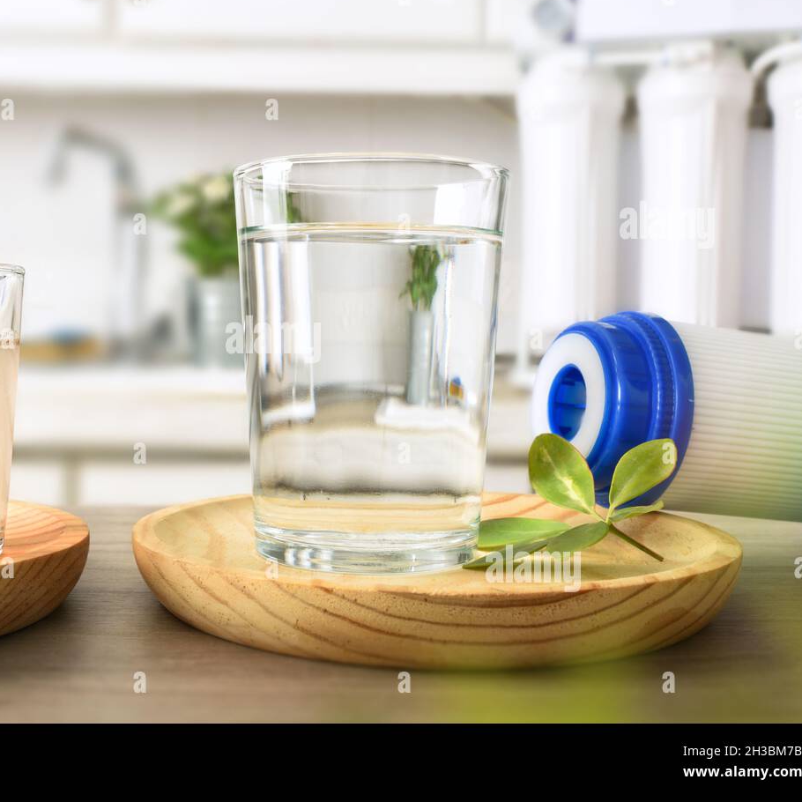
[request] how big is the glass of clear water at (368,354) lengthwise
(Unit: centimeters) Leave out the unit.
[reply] 12.6
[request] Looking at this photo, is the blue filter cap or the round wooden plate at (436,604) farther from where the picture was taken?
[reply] blue filter cap
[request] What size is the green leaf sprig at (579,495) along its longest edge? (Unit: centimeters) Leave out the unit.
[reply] 7.2
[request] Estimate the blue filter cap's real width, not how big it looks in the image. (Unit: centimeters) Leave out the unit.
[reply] 6.6
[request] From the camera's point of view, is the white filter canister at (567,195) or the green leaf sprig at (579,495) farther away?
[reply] white filter canister
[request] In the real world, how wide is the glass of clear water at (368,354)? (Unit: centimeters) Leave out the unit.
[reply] 7.4
